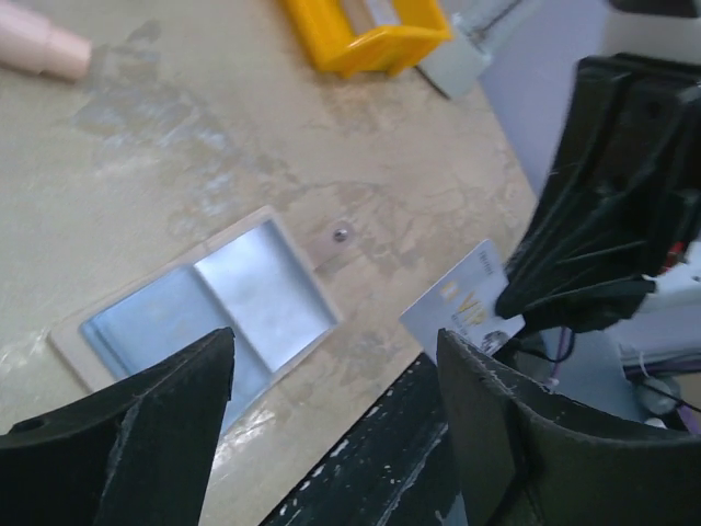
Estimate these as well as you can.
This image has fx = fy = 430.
### Please tell me whether the spot at pixel column 92, row 402 or the spot at pixel column 549, row 43 is farther from the camera.
(A) the spot at pixel column 92, row 402
(B) the spot at pixel column 549, row 43
B

### Please tell me whether the spot at pixel column 291, row 437 or the spot at pixel column 486, row 479 is farther from the camera.
(A) the spot at pixel column 291, row 437
(B) the spot at pixel column 486, row 479
A

### Say the depth of the spot at pixel column 341, row 409.
(A) 61 cm
(B) 32 cm
B

### Taking 50 cm as the threshold, is the spot at pixel column 325, row 240 beyond it from the camera?
(A) No
(B) Yes
A

### Range to the spot at pixel column 314, row 264?
(A) 61 cm
(B) 18 cm
(C) 34 cm
C

### What's the length of the vector from the spot at pixel column 92, row 402 to the spot at pixel column 486, row 479?
(A) 17 cm
(B) 33 cm
(C) 8 cm
C

### If I drew a straight line from the spot at pixel column 314, row 264 to the spot at pixel column 549, row 43, how long would it be?
(A) 28 cm
(B) 111 cm
(C) 55 cm
C

